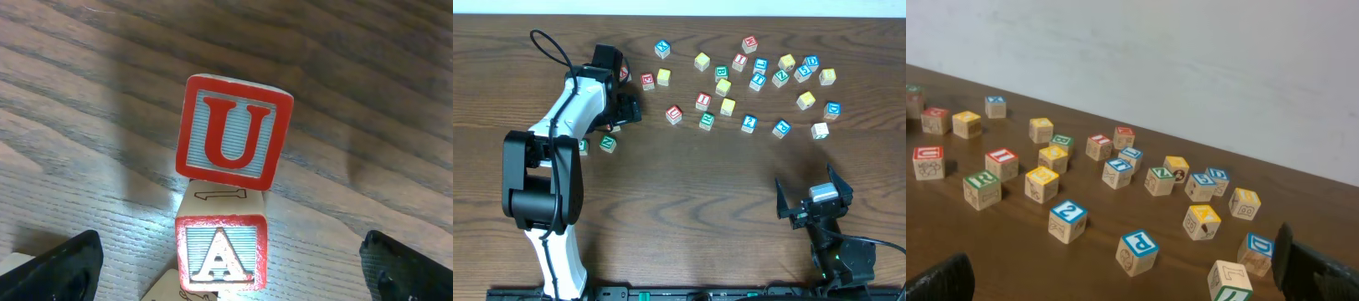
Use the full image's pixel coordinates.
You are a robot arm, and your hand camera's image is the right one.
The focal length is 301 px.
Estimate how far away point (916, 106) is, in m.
0.470
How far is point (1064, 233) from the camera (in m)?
0.315
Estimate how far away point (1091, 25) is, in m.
0.554
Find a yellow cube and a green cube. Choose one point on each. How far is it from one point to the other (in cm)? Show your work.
Yellow cube: at (1041, 182), depth ≈ 35.3 cm
Green cube: at (981, 188), depth ≈ 32.4 cm
Gap in the image plane ≈ 5.8 cm
Depth gap = 35.3 − 32.4 = 2.9 cm
Straight-line distance = √(gap in the image plane² + depth gap²) = √(5.8² + 2.9²) = 6.5 cm
